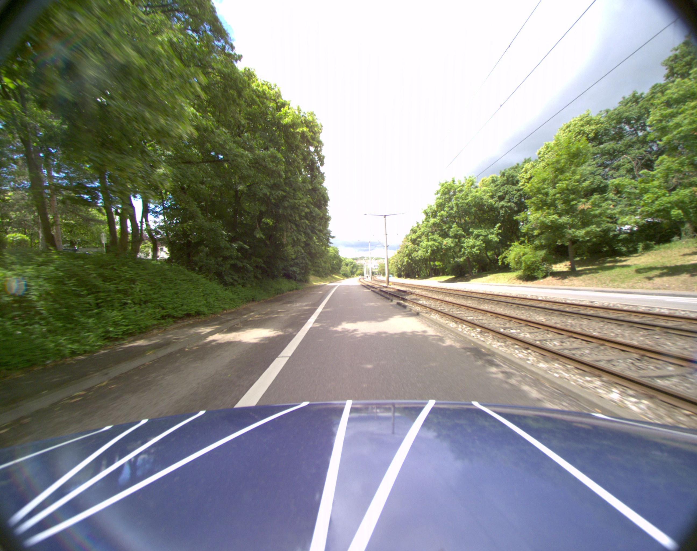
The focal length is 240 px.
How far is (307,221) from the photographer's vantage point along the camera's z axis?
18.5 metres

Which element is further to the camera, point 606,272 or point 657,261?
point 657,261

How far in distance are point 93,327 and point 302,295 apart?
649 inches

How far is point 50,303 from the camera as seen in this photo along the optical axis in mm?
5585

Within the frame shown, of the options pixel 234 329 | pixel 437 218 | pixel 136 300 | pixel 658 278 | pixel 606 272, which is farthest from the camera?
pixel 437 218

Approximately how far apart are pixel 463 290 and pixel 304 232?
12.8m

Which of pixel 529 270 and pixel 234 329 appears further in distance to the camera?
pixel 529 270

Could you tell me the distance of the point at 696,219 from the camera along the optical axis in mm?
12170

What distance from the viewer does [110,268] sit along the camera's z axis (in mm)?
7440

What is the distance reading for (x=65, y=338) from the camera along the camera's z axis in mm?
5296

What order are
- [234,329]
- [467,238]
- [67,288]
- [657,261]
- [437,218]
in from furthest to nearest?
[437,218]
[467,238]
[657,261]
[234,329]
[67,288]

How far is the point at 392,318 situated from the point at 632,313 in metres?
7.17

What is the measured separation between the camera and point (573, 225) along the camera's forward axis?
64.6 ft

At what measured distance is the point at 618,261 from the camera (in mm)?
23229

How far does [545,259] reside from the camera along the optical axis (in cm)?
2167

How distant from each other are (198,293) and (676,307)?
1792 centimetres

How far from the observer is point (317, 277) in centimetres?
6526

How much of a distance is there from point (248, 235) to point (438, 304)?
1132 cm

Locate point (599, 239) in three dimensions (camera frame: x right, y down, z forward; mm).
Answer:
(25525, -3952, 25029)

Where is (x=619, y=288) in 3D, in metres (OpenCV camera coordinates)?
(16.42, 0.61, 14.91)

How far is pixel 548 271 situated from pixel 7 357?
95.7 ft

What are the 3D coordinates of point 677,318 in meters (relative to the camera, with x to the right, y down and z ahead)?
(9.14, 1.13, 6.84)

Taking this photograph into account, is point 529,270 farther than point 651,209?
Yes
